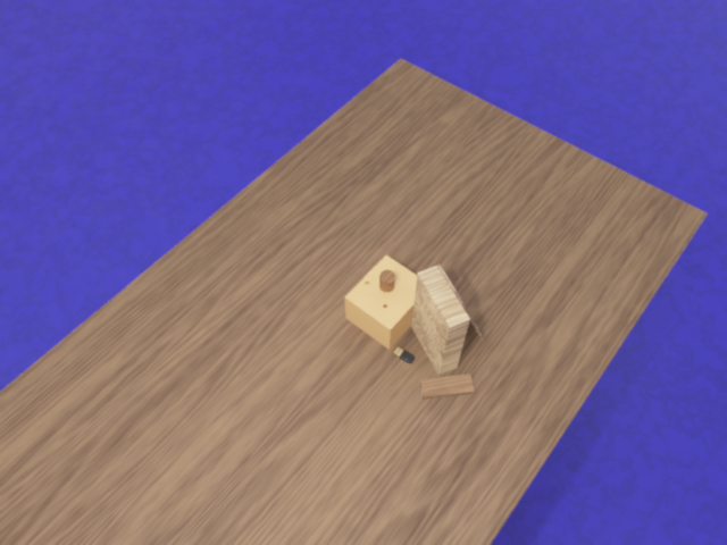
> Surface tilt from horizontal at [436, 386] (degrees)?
0
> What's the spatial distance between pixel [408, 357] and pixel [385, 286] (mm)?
124
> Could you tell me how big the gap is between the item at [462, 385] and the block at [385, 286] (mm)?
76
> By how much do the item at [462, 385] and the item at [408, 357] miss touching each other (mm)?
34
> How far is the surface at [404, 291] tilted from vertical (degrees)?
90
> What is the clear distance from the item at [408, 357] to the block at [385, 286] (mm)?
9
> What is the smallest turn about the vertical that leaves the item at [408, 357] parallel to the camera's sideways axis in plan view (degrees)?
34
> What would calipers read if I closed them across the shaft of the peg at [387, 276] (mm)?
25
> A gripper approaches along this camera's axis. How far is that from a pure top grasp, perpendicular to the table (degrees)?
34
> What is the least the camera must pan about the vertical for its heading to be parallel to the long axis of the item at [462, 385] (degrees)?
84
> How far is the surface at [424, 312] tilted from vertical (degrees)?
0
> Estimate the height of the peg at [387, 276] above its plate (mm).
30
